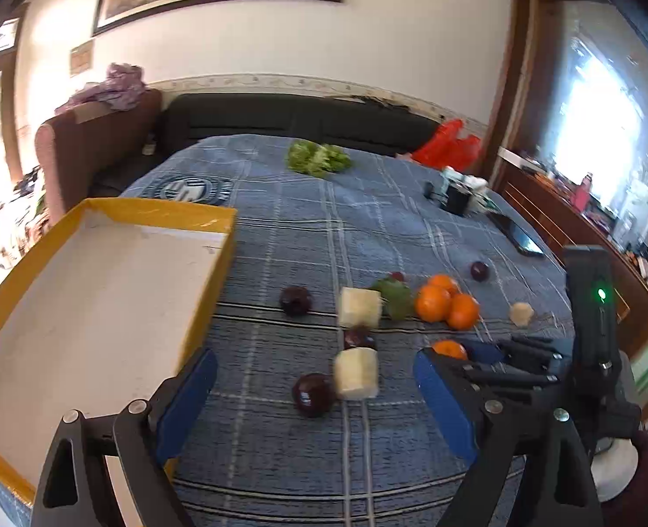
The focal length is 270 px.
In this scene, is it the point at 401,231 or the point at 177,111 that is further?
the point at 177,111

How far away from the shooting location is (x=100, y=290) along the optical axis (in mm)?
191

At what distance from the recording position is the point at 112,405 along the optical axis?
121 mm

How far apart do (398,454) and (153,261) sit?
283mm

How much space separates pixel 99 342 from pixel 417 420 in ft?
0.85

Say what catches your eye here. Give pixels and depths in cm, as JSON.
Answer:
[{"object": "box", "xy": [99, 287], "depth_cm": 19.3}]

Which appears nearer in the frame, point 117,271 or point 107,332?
point 107,332

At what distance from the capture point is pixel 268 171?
47.3 centimetres

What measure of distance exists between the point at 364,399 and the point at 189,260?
0.21 meters

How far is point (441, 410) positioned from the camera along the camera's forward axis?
3.15 inches

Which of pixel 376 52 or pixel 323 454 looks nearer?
pixel 323 454

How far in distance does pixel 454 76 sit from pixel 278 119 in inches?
49.47

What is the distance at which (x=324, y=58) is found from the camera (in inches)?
52.19

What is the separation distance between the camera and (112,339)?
0.16 metres

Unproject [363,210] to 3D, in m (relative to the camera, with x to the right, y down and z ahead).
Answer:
(0.060, -0.082, 0.404)

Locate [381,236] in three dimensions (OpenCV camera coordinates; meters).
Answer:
(0.078, -0.037, 0.357)

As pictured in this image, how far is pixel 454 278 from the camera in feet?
1.02

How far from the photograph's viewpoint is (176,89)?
52.68 inches
